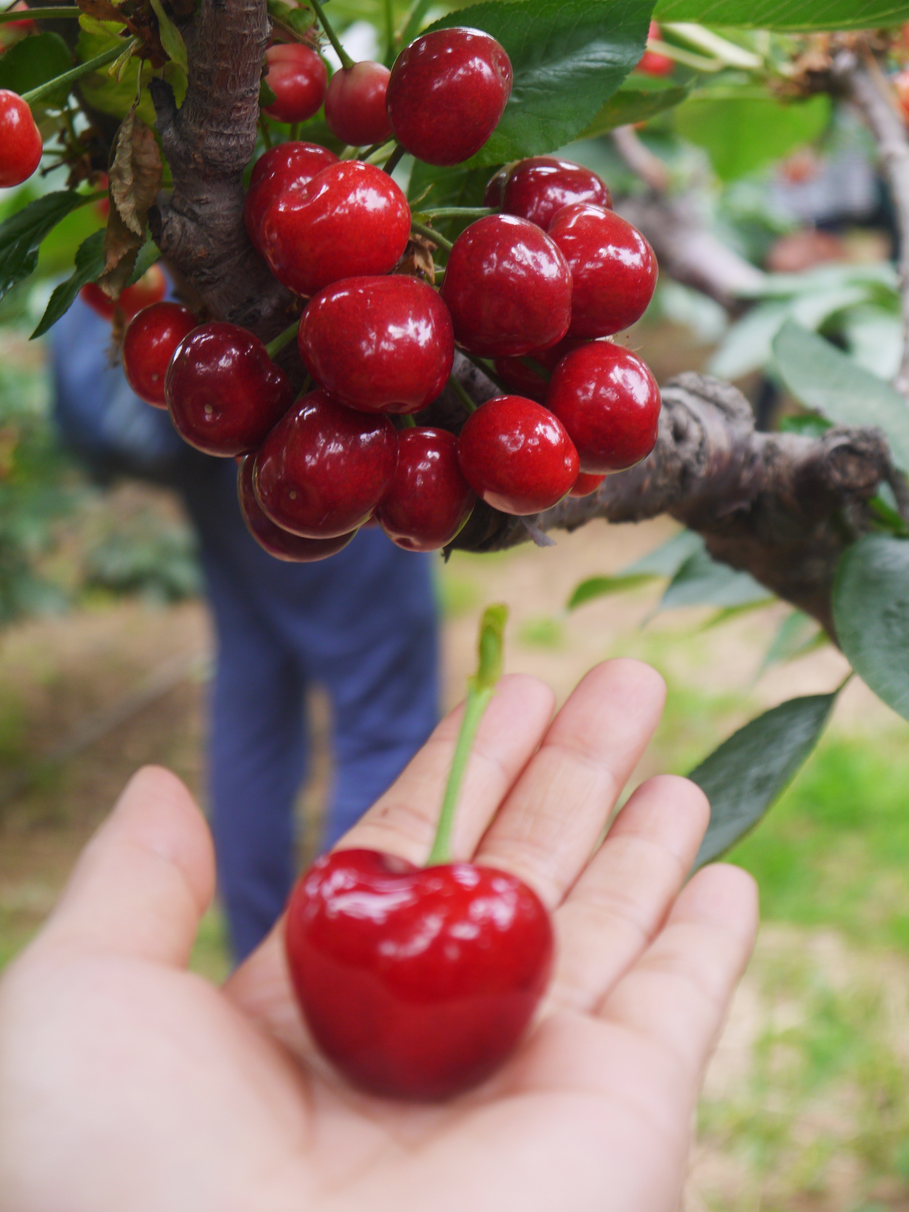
The cherry stem on fruit near (472, 724) vs the green leaf near (757, 769): is the first one farther from the camera?
No
Could you figure out which of the dark red cherry near (416, 969) and the spot at pixel (760, 452) is farther away?
The spot at pixel (760, 452)
What's the depth of the spot at pixel (216, 221) in this frame?
Approximately 175 mm
Distance of the green leaf near (757, 769) relative to the spot at pixel (216, 221)?
Approximately 118 mm
Work out how far the spot at pixel (212, 349) is from the camera's viewpoint.
Approximately 172 mm
